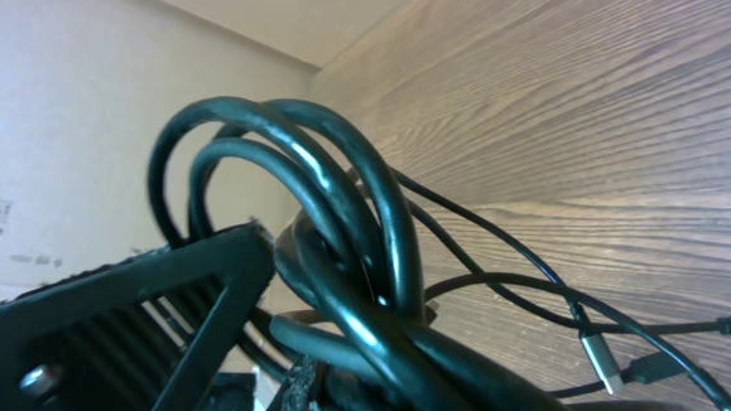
Distance of point (x=450, y=168) from the lens? No need to be exact. -> 50 cm
Give the depth of point (x=272, y=8) relative to the camera. No need to be exact. -> 80 cm
How much farther than point (x=447, y=9) is point (x=106, y=198) from the camera? No need to be exact. -> 26 cm
